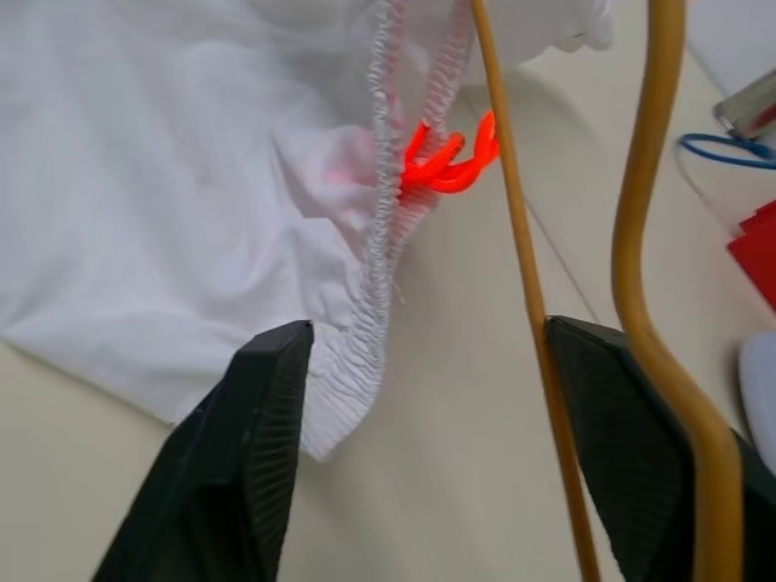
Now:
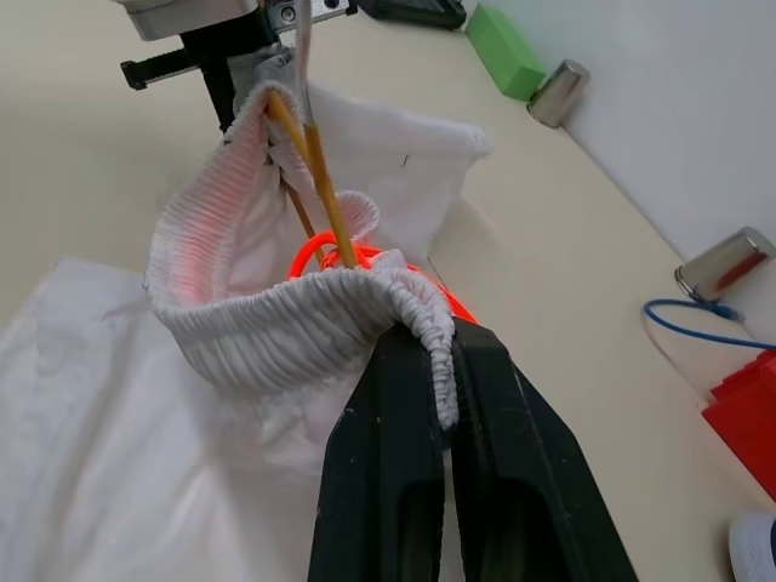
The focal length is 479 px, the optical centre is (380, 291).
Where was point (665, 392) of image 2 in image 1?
[691, 222]
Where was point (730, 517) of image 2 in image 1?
[742, 337]
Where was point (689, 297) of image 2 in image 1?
[726, 134]
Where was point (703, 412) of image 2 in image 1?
[728, 245]
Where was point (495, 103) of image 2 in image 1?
out of view
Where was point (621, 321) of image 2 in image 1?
hidden
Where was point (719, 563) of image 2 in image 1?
[725, 373]
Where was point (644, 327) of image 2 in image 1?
[676, 159]
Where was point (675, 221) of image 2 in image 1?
[723, 48]
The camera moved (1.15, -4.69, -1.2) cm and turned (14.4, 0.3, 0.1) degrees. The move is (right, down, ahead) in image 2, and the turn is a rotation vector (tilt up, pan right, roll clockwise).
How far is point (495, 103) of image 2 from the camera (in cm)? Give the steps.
In image 1: out of view, so can't triangulate
Estimated depth ≈ 68.4 cm
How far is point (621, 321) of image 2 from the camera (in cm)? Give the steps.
In image 1: hidden, so can't triangulate
Estimated depth ≈ 46.2 cm
